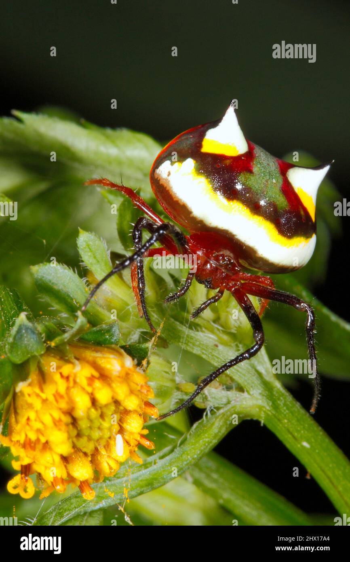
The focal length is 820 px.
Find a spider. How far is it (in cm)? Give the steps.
Location: (228, 226)
Edge pixels: (199, 127), (311, 412)
Span in the image = √((311 − 199)² + (412 − 127)²) = 306 px
Actual span ≈ 1.7 cm
Distance from the camera = focal length × actual span / span in the image = 820 × 1.7 / 306 = 4.6 cm
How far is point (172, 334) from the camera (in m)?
0.04
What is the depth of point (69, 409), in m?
0.04
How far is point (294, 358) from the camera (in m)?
0.05
